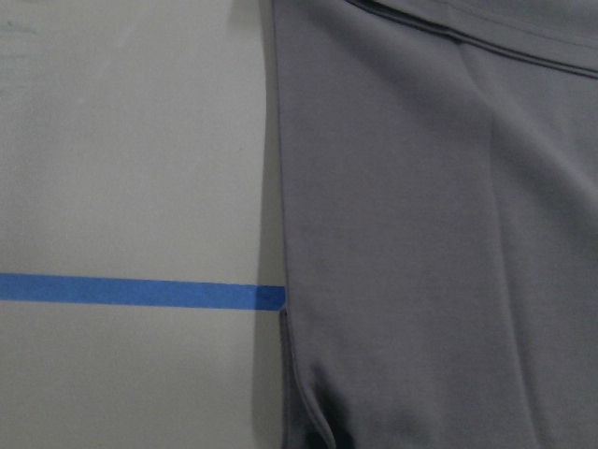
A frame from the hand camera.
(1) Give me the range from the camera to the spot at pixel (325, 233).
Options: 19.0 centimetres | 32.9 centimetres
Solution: 19.0 centimetres
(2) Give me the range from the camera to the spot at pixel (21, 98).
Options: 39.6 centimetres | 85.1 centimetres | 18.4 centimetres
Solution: 18.4 centimetres
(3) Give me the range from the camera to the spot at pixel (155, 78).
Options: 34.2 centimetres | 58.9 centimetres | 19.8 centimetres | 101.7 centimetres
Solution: 19.8 centimetres
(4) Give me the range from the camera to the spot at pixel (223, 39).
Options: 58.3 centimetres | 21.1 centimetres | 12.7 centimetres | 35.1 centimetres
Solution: 21.1 centimetres
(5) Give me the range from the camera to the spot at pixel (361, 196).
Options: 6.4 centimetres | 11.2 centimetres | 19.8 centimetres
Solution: 19.8 centimetres
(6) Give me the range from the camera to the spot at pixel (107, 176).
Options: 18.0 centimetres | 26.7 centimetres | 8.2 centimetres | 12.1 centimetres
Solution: 18.0 centimetres
